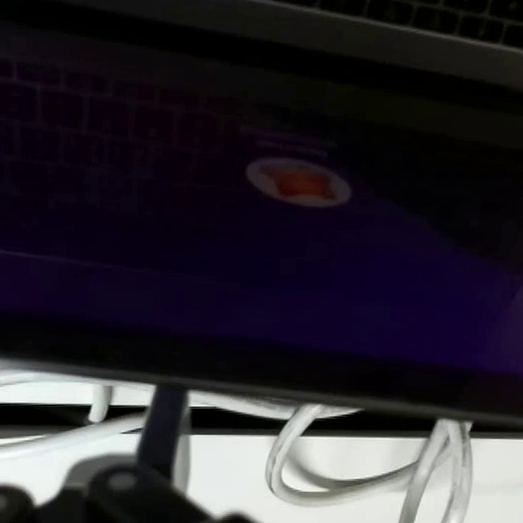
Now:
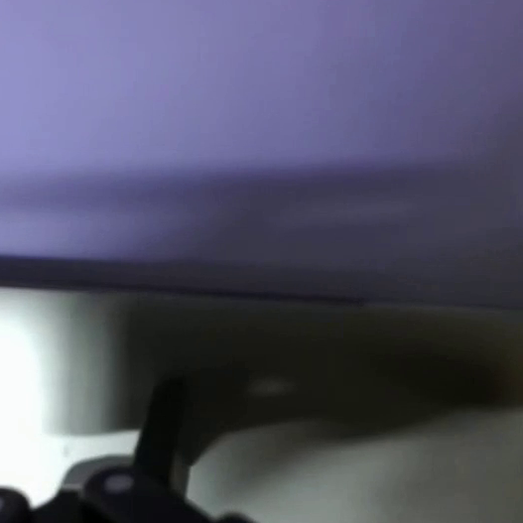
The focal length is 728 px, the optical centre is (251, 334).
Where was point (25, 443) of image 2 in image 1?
out of view
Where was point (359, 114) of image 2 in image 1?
out of view
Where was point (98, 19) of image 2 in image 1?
out of view
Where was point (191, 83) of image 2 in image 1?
out of view
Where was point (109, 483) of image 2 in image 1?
on the gripper
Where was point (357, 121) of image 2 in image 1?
out of view
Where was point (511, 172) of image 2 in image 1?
out of view
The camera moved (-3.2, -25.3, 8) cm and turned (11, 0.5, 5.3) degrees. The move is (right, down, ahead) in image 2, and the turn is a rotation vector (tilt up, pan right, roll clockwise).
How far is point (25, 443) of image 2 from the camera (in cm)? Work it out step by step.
Match in image 1: out of view, so can't triangulate
Depth by eye ≈ 15.5 cm
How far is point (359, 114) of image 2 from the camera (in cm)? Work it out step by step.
Match in image 1: out of view, so can't triangulate
Depth by eye ≈ 15.7 cm
